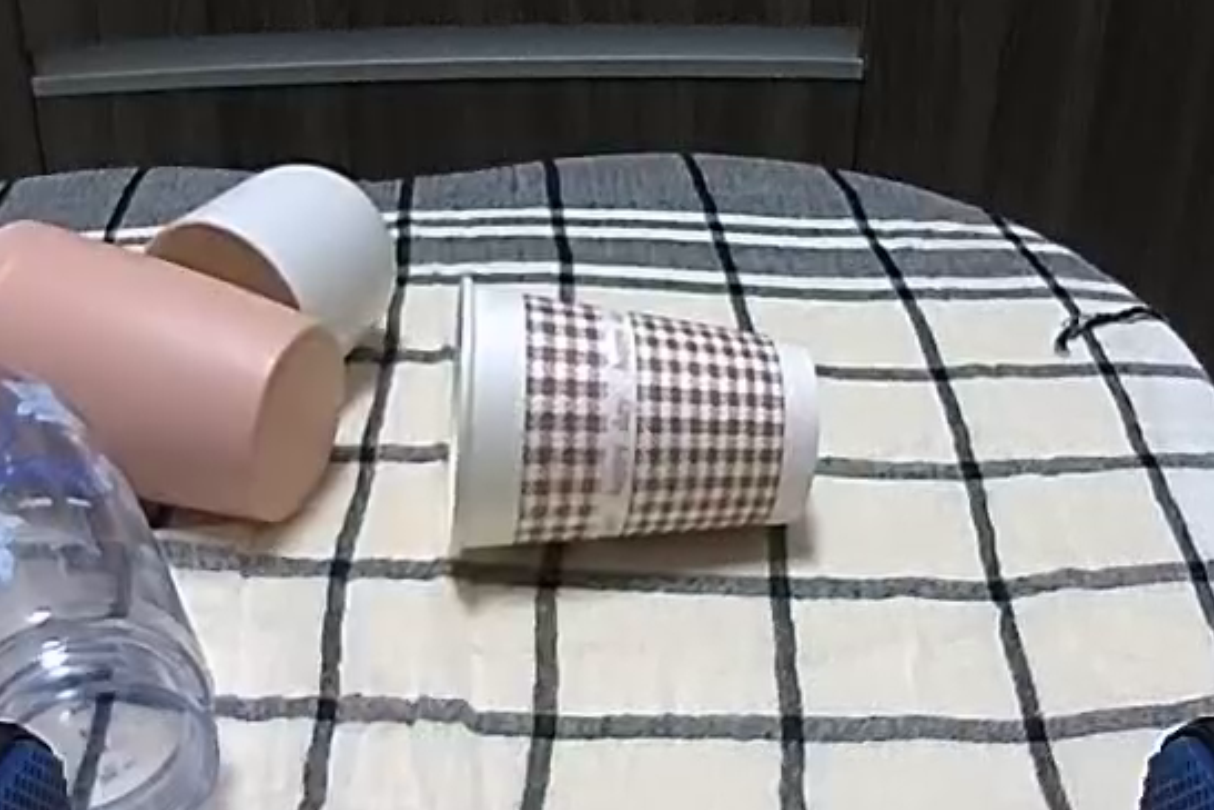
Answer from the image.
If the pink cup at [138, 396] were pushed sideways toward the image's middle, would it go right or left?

right

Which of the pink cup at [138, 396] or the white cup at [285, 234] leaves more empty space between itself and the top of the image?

the pink cup

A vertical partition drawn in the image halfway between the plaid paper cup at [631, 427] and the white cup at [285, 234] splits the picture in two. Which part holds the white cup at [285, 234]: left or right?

left

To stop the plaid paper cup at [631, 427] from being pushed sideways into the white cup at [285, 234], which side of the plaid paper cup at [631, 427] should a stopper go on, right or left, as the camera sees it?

left

